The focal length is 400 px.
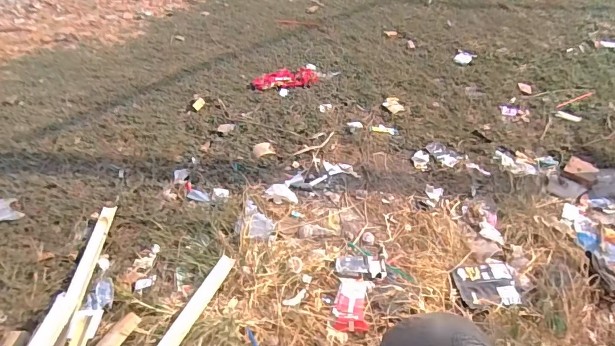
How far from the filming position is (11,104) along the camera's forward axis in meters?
1.429

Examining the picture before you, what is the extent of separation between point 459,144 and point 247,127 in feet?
2.498

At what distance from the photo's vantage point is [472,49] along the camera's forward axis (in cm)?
193.8

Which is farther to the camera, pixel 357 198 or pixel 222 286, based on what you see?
pixel 357 198

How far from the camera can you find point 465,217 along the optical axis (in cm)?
117.4

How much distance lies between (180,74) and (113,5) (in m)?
0.961

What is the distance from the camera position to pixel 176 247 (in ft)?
3.326

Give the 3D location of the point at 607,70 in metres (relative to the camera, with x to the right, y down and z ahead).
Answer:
(1.410, -0.481, 1.858)

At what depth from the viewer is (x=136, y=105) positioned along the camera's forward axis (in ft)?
4.771

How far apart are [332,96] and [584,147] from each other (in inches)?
36.26

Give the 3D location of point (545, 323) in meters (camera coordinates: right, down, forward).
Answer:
(0.534, 0.338, 0.886)

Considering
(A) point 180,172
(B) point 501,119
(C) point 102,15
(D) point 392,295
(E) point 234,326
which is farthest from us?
(C) point 102,15

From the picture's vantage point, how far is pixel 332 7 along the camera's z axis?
226.6 cm

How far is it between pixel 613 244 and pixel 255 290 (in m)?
0.984

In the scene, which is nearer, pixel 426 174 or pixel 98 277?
pixel 98 277

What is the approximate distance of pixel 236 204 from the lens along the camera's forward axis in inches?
44.23

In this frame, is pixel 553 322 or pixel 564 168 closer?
pixel 553 322

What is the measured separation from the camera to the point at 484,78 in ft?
5.746

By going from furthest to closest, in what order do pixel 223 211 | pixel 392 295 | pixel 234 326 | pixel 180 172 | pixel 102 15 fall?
1. pixel 102 15
2. pixel 180 172
3. pixel 223 211
4. pixel 392 295
5. pixel 234 326

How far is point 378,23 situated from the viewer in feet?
6.872

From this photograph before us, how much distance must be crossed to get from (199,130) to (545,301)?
112.8cm

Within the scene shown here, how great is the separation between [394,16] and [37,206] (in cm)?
188.7

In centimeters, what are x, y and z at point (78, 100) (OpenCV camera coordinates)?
(-84.5, -26.8, 146.0)
